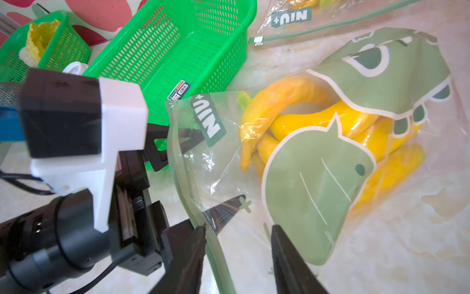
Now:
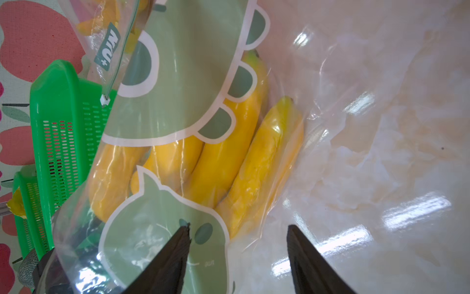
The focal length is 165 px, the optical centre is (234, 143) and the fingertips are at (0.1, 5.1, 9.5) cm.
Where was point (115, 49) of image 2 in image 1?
[297, 22]
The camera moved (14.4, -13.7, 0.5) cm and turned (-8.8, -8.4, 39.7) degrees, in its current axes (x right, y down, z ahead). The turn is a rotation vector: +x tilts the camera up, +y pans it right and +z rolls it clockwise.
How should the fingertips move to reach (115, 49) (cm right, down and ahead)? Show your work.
Match in image 1: (297, 22)
Lens distortion: small, but non-square pixels can throw off triangulation
Depth by eye ≈ 22.3 cm
Right of the camera ≈ -16.2 cm
Down from the camera ≈ -11.9 cm
From the fingertips = (right, down, depth) - fingertips = (-16.2, -11.9, 22.3) - (0.1, 5.1, 9.5) = (-16.3, -17.0, 12.8) cm
Would closing now pinch that exact spot? no
